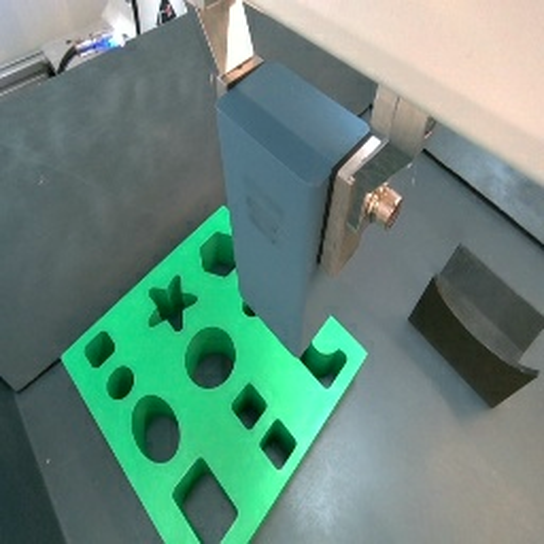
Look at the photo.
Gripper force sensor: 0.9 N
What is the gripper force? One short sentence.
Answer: The gripper force is 0.9 N.
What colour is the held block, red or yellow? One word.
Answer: Blue
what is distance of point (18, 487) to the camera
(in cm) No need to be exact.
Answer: 31 centimeters.
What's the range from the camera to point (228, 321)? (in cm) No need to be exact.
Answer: 37 centimeters.
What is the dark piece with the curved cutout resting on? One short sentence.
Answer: The dark piece is resting on the grey surface.
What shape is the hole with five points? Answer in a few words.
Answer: A star shape
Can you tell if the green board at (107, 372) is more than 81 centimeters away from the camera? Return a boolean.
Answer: False
